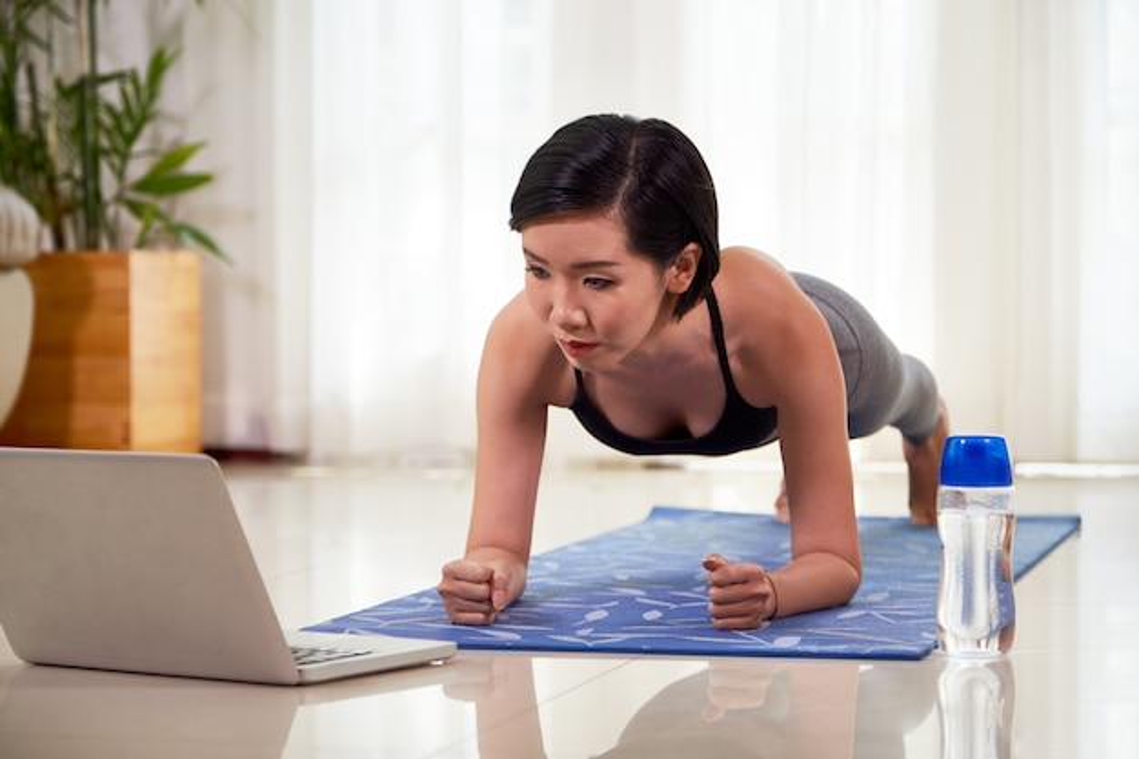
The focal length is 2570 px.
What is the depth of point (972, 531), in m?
2.566
